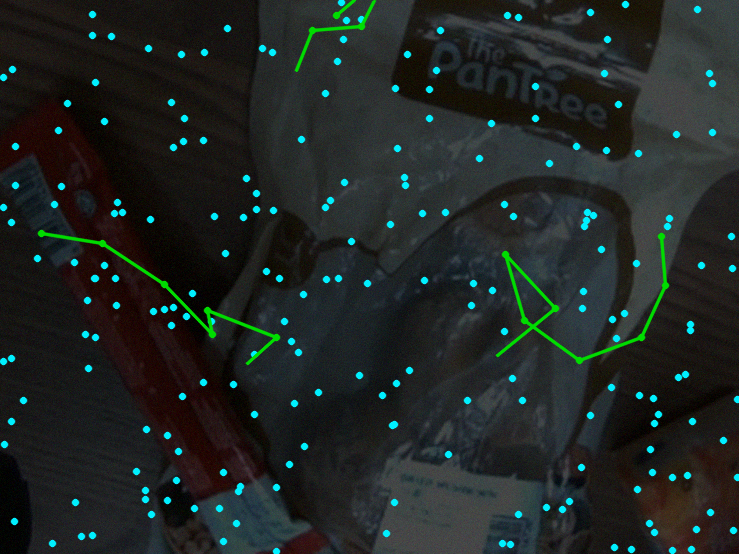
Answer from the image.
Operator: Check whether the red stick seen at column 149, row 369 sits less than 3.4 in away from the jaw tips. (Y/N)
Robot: N
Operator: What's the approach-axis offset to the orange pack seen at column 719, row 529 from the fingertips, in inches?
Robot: 4.2
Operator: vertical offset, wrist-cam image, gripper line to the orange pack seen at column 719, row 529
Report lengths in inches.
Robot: down by 4.8
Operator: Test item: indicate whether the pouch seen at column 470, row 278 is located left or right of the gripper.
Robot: right
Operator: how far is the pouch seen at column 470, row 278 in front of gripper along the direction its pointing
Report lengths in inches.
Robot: 4.6
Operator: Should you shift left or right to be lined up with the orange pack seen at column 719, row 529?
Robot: right
